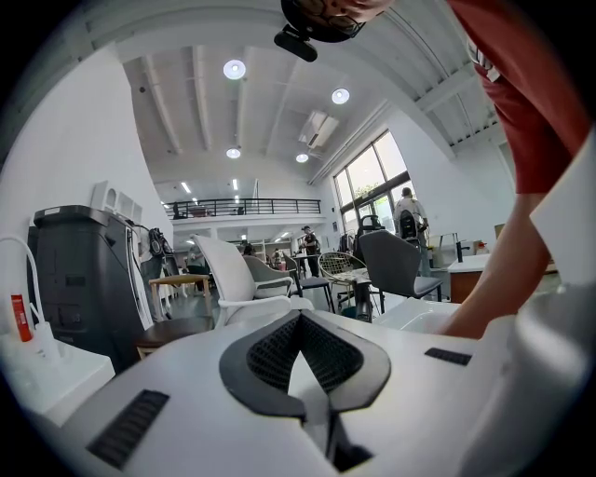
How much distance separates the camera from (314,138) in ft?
13.301

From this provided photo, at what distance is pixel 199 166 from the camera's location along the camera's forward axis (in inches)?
181.93

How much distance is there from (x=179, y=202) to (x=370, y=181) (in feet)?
24.126

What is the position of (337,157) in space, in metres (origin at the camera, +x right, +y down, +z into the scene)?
(1.588, -3.244, 4.912)

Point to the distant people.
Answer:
(407, 212)

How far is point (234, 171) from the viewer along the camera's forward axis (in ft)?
17.029

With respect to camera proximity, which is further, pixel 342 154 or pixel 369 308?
pixel 342 154

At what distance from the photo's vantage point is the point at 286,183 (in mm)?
6312

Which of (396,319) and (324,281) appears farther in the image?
(324,281)

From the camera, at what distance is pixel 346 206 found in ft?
18.515

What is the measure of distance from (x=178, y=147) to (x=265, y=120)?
3645mm

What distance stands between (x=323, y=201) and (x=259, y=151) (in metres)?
3.699

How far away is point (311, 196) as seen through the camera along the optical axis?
6667 millimetres

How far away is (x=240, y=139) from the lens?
14.631 feet

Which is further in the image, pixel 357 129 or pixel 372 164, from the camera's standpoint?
pixel 372 164

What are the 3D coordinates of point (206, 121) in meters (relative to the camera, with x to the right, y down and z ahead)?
(-3.103, -4.095, 3.444)

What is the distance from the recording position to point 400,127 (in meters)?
2.650

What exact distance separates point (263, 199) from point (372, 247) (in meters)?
5.588
